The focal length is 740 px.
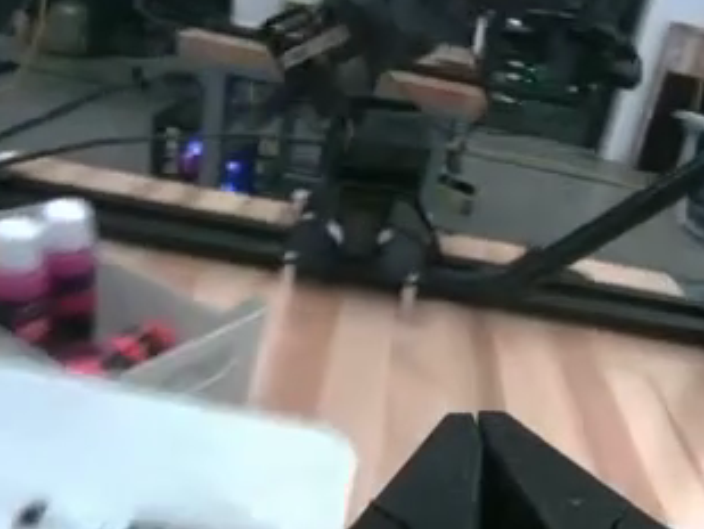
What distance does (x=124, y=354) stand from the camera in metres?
0.445

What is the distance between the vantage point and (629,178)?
415.6cm

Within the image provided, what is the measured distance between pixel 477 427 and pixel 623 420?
0.469 meters

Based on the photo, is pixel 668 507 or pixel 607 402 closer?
pixel 668 507

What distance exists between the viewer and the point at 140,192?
803 mm

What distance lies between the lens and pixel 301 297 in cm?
63.1

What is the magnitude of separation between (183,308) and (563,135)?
4.285 meters

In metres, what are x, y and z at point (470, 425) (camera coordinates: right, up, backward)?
(0.016, -0.022, -0.099)

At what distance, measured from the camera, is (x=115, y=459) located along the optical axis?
34.0 cm

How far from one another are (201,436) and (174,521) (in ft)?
0.168

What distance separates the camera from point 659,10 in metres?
3.922

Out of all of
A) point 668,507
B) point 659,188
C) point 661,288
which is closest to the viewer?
point 668,507

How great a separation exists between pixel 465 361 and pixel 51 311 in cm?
29.6

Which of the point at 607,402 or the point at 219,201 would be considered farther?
the point at 219,201

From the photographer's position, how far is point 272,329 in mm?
573

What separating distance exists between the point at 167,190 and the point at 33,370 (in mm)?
504

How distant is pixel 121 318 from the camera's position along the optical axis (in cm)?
51.2

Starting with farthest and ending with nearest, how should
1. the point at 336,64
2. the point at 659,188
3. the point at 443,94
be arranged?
1. the point at 443,94
2. the point at 659,188
3. the point at 336,64

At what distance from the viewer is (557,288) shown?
688mm

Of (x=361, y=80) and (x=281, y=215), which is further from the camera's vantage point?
(x=281, y=215)

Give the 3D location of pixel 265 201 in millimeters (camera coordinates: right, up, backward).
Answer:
(-94, 69, -843)

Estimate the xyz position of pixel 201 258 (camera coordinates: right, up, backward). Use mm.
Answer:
(-132, 4, -672)

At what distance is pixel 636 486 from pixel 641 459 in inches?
1.39
